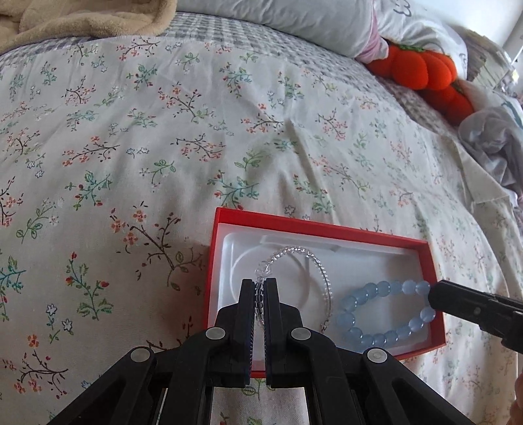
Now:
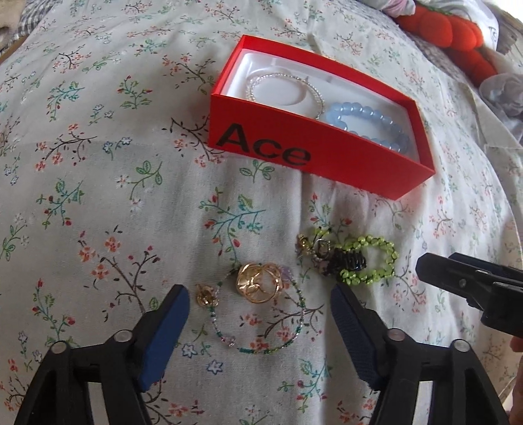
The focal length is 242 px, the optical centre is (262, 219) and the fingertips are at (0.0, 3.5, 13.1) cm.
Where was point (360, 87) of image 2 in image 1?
[369, 247]
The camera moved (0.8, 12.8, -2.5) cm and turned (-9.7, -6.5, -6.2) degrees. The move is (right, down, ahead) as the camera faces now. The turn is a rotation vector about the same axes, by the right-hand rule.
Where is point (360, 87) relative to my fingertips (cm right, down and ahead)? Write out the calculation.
In image 1: (369, 247)
Lens distortion: too large to triangulate
Depth by eye ≈ 18.9 cm
Right of the camera ≈ 9.3 cm
Down from the camera ≈ -12.4 cm
From the fingertips = (right, down, depth) − fingertips = (9.3, -12.4, 18.9) − (0.0, 3.5, 13.1) = (9.3, -15.9, 5.8) cm
Between the fingers? no
